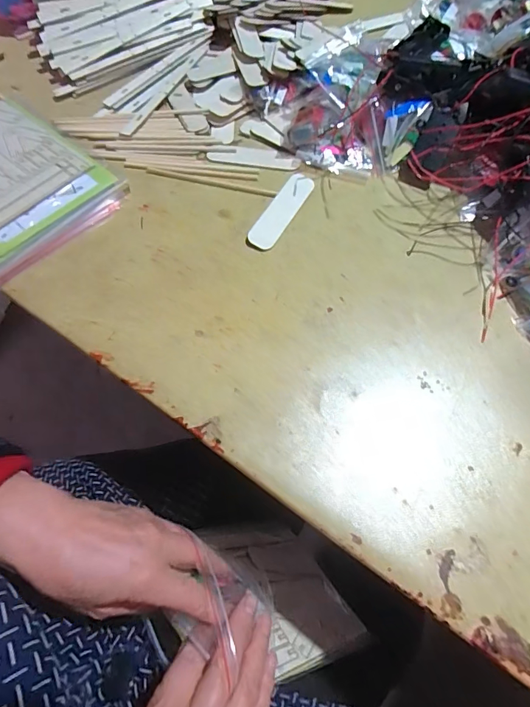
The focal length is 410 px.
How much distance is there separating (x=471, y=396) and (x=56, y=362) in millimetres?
1024

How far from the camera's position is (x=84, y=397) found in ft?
3.55

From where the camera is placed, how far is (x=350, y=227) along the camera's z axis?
1.310 ft

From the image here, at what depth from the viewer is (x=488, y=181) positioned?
0.39 m

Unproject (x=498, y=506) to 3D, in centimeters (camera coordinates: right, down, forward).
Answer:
(15.3, 9.8, 30.0)

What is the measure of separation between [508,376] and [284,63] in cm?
41.7

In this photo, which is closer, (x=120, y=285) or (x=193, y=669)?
(x=193, y=669)

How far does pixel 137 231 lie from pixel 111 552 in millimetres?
275

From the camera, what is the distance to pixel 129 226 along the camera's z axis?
39.5cm

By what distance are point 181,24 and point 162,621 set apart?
0.67 metres

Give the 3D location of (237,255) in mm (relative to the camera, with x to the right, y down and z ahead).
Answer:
(-27, -95, 383)

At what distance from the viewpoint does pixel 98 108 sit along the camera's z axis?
1.525 ft

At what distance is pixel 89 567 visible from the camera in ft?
0.96

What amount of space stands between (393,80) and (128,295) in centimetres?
33.6

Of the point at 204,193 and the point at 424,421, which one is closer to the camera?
the point at 424,421

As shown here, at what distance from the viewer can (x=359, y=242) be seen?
0.39 metres

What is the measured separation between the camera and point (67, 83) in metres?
0.48

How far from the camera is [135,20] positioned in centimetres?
49.1

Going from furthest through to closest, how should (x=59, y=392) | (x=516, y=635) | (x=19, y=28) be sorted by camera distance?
(x=59, y=392) → (x=19, y=28) → (x=516, y=635)

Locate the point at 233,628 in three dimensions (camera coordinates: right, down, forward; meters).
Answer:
(-0.024, 0.195, 0.327)

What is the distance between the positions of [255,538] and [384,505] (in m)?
0.22

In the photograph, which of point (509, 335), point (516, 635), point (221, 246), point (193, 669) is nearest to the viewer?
point (516, 635)

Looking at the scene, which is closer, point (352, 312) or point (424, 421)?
point (424, 421)
